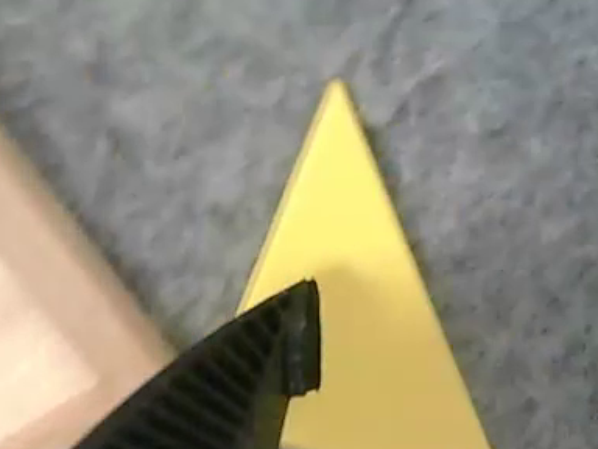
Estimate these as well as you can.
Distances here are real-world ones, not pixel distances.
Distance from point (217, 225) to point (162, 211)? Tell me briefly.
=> Approximately 0.4 inches.
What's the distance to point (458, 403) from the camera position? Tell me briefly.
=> It's 5.8 inches away.
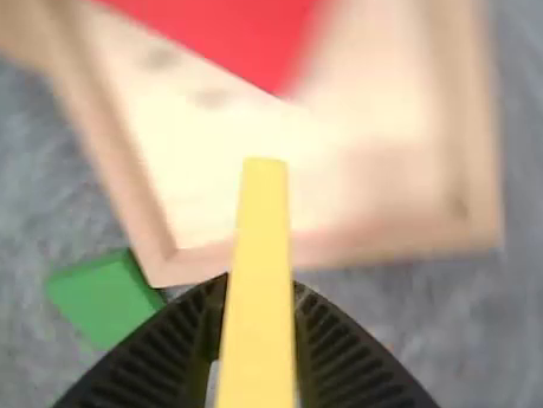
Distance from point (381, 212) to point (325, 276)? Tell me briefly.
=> Approximately 1.3 inches.
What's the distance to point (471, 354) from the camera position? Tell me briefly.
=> It's 8.0 inches away.
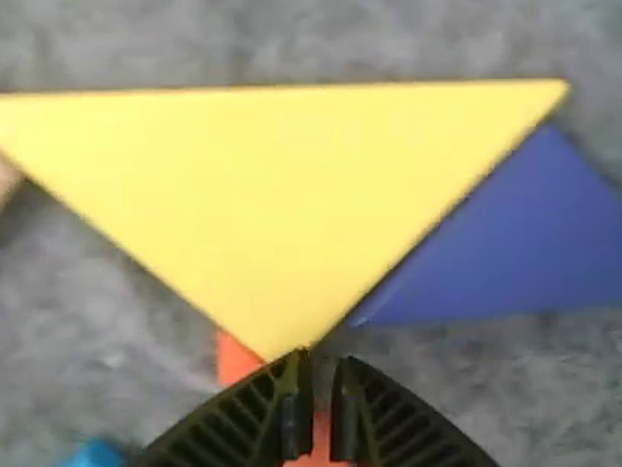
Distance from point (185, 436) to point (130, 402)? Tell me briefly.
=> Approximately 1.4 inches.
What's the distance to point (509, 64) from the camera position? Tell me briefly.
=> It's 4.6 inches away.
